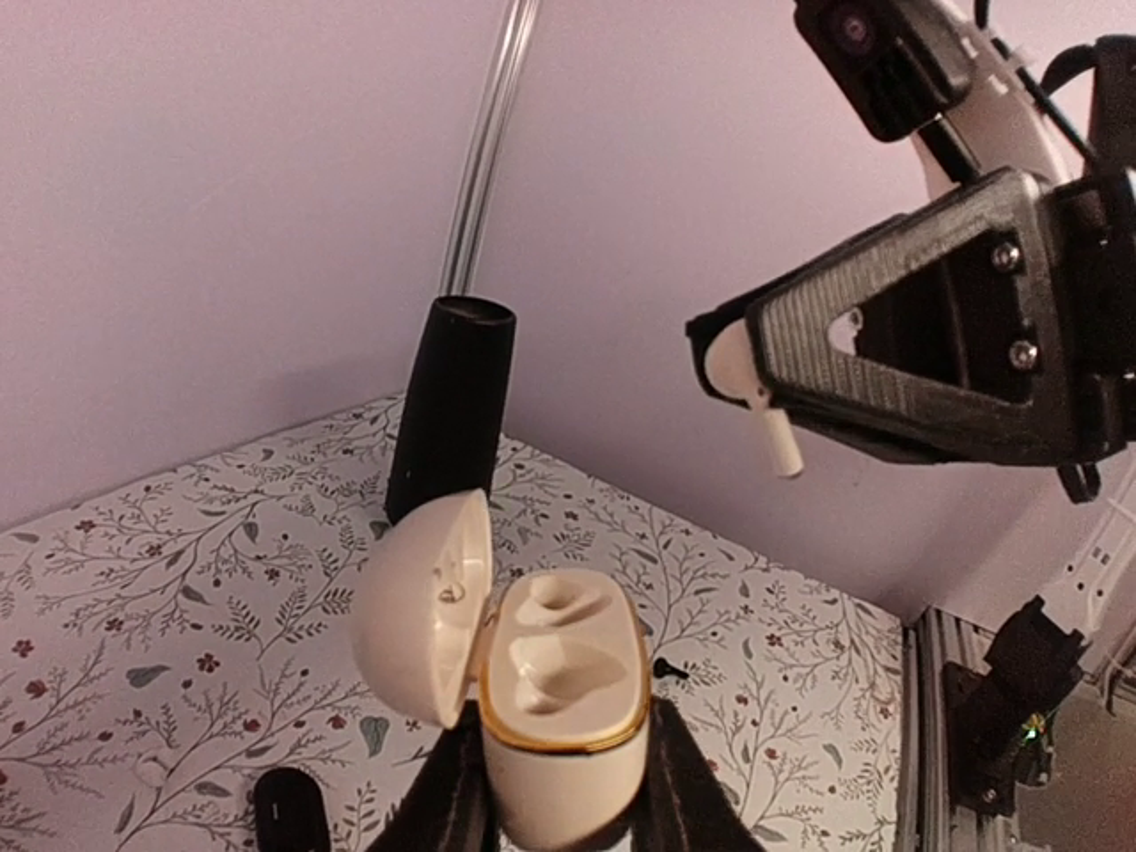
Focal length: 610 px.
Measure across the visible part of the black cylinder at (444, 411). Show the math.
Physical span ≈ 8.3 cm
Edges: (406, 404), (501, 423)
Apparent span = √((501 - 406)² + (423 - 404)²) = 97 px
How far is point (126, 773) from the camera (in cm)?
24.4
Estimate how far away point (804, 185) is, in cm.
58.9
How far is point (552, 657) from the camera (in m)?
0.077
